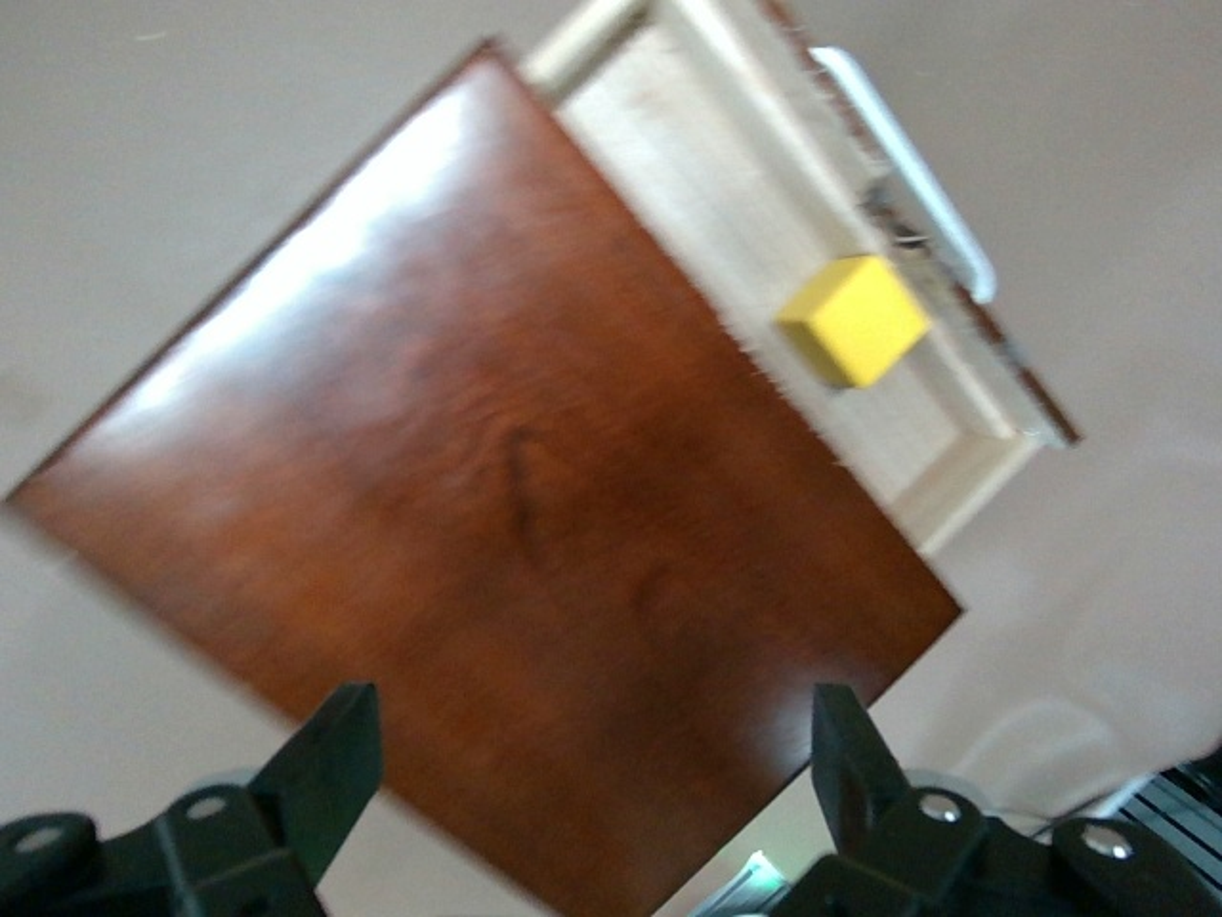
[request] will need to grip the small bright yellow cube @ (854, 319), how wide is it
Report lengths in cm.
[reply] 6
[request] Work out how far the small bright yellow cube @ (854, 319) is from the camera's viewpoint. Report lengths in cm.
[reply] 37
